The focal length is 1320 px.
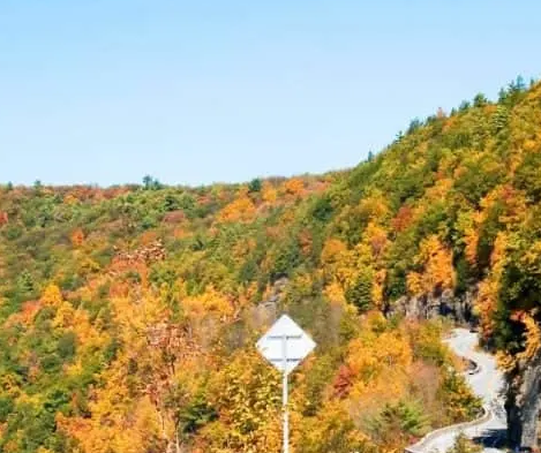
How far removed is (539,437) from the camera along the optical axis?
63.8 metres

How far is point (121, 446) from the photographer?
6964cm

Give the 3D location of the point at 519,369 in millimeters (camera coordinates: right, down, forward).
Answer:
(13575, 7793, 71713)

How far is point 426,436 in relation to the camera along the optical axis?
237 feet

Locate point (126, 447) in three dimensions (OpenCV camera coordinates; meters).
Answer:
(-7.60, 11.68, 69.33)

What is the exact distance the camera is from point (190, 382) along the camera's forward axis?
4023 centimetres

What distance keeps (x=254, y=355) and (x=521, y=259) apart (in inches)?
936

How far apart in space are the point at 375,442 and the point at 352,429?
373 inches

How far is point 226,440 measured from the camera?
5182 centimetres

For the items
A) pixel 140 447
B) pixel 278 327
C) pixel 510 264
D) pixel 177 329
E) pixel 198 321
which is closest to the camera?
pixel 278 327

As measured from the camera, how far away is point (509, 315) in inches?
2912

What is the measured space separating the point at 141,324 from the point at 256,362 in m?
17.8

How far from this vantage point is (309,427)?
231 ft

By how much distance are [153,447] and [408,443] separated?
2298 centimetres

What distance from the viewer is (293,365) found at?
23.0 metres

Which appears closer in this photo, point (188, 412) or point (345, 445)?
point (345, 445)

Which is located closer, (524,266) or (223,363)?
(223,363)

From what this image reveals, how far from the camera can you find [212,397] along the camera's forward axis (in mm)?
60444

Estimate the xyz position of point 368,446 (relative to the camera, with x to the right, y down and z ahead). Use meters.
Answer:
(3.85, 8.66, 51.68)

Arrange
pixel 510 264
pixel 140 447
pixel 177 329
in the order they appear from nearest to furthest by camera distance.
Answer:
pixel 177 329, pixel 140 447, pixel 510 264

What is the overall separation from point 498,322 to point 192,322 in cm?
3547

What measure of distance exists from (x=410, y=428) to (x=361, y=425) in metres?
3.80

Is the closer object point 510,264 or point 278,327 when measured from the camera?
point 278,327
